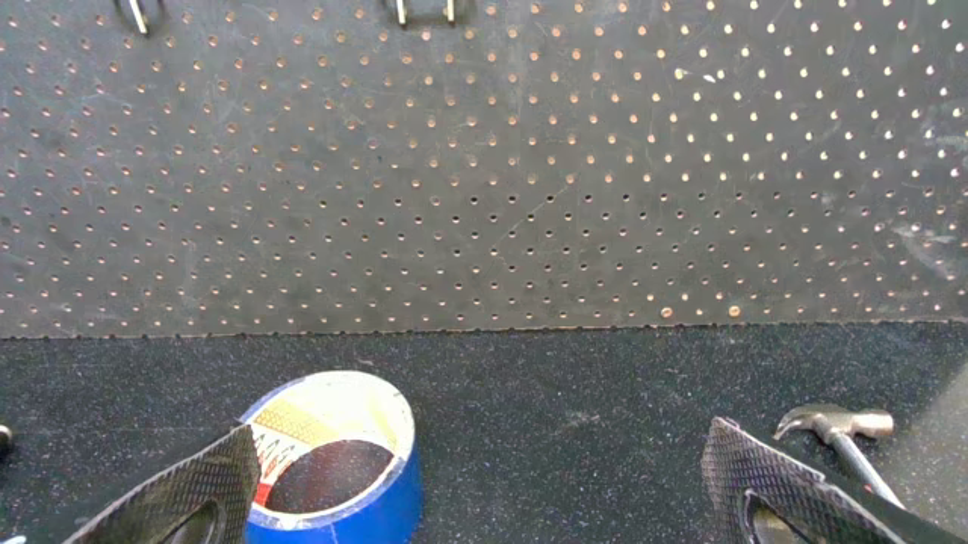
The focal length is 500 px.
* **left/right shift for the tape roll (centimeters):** left: 8.8
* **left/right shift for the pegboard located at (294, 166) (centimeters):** left: 13.1
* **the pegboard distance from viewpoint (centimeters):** 33.2
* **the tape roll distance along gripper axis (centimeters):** 13.9
